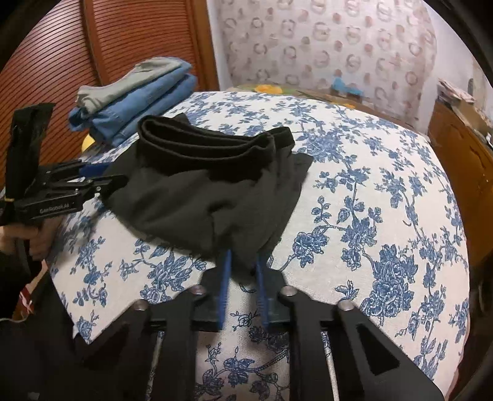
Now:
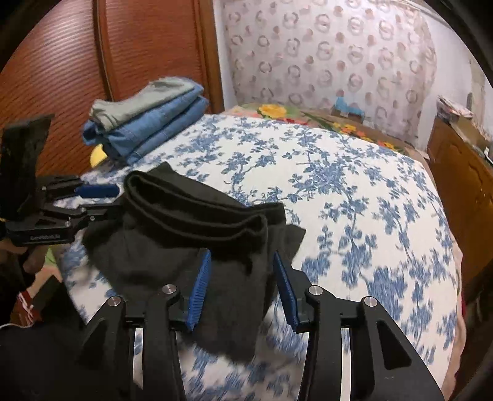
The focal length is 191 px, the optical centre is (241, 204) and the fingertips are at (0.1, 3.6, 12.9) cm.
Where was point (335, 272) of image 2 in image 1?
[334, 249]
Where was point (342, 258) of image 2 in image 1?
[342, 233]
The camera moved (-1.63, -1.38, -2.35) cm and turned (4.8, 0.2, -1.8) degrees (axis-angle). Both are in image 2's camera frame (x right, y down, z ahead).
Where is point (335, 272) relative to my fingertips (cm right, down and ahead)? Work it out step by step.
Same point in image 1: (334, 249)
Lens distortion: too large to triangulate
Depth ≈ 14.7 cm
Right of the camera ≈ 8.4 cm
Down from the camera ≈ 6.1 cm
From the fingertips = (right, down, depth) - fingertips = (8.4, 6.1, 14.7) - (0.1, 3.6, 12.9) = (8.3, 2.5, 1.8) cm
Between the fingers? no
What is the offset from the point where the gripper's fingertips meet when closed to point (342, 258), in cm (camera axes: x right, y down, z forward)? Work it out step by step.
Same point in image 1: (342, 233)
Lens distortion: too large to triangulate
Depth ≈ 15.5 cm
Right of the camera ≈ 9.5 cm
Down from the camera ≈ 5.1 cm
From the fingertips = (right, down, depth) - fingertips = (9.5, 5.1, 15.5) - (0.1, 3.6, 12.9) = (9.4, 1.5, 2.6) cm
Between the fingers? no
